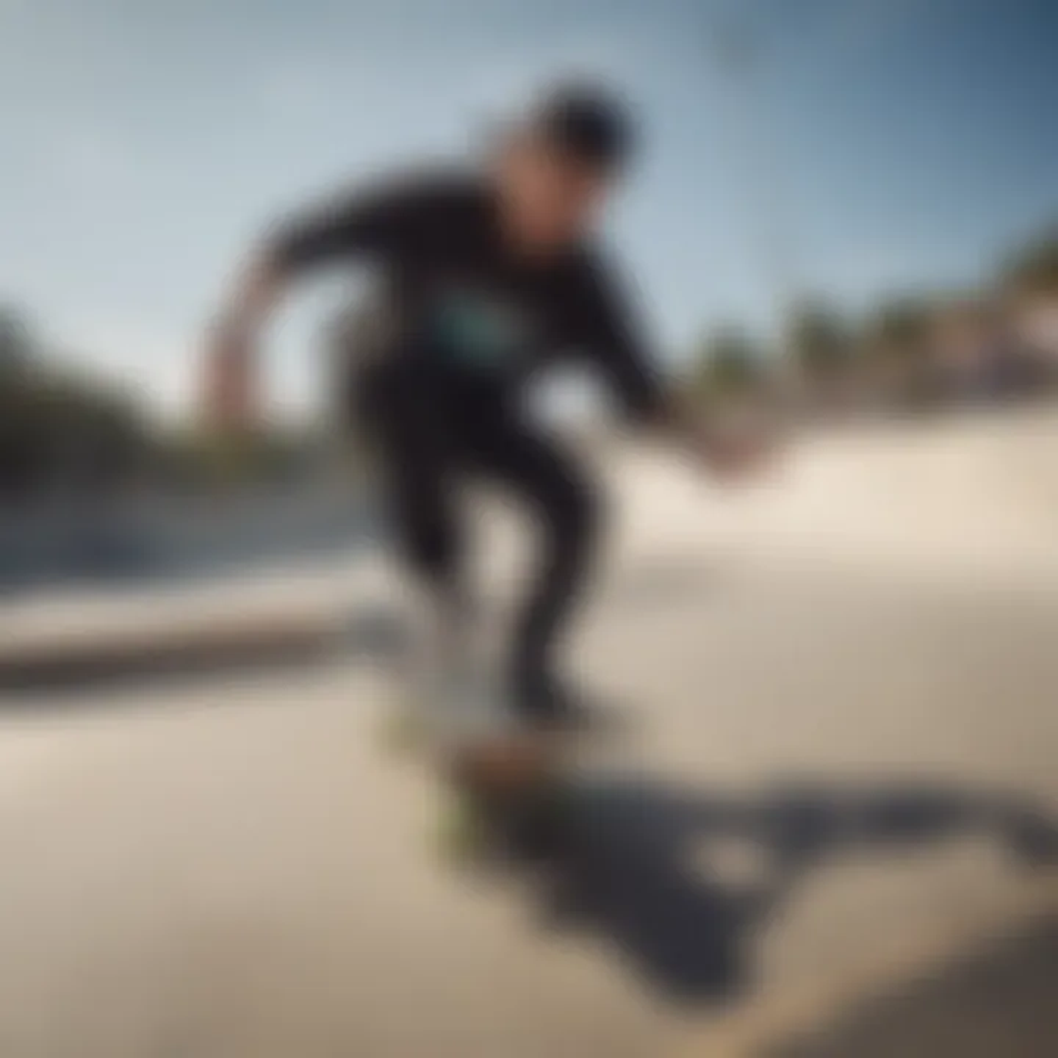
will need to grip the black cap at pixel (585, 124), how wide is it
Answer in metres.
The black cap at pixel (585, 124): about 0.151 m.
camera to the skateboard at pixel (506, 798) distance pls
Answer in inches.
104.5 in, roughly.
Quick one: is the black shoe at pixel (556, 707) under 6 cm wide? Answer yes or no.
no
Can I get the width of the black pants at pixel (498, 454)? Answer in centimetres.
Best guess: 40.8 cm.
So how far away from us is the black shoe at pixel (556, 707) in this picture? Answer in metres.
Around 2.676 m.
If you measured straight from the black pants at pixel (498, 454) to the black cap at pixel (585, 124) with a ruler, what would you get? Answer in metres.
About 0.704 m, straight-line.
